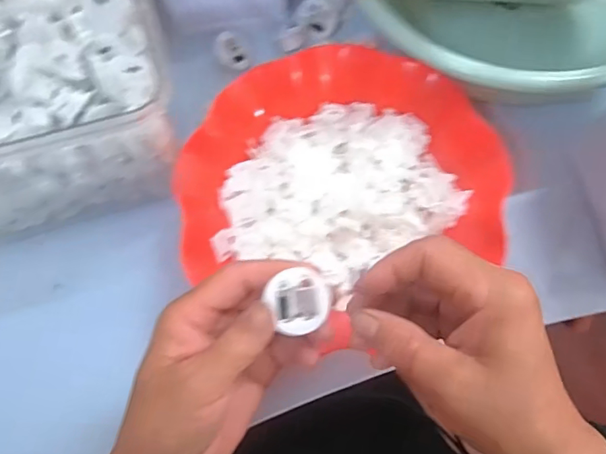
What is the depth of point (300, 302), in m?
0.251
